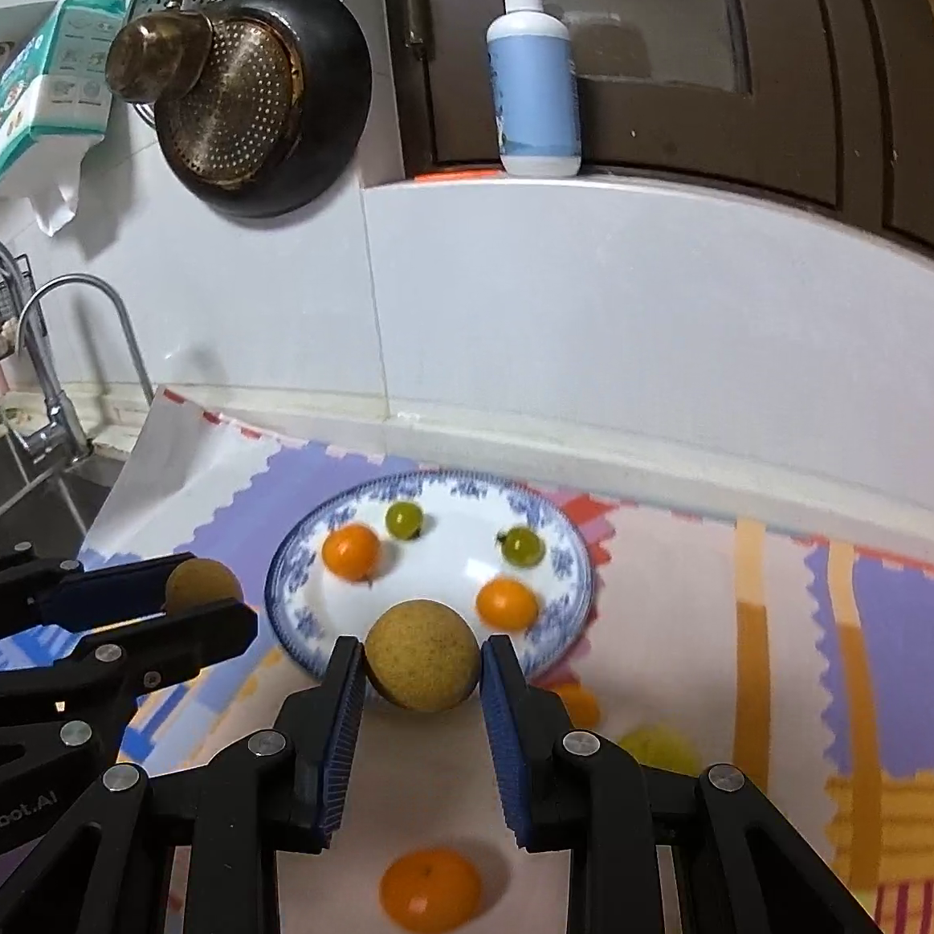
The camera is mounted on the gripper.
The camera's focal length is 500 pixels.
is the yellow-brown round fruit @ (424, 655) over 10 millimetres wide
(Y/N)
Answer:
Y
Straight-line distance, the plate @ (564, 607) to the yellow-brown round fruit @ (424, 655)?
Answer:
207 millimetres
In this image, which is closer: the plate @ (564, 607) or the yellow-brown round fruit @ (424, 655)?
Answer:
the yellow-brown round fruit
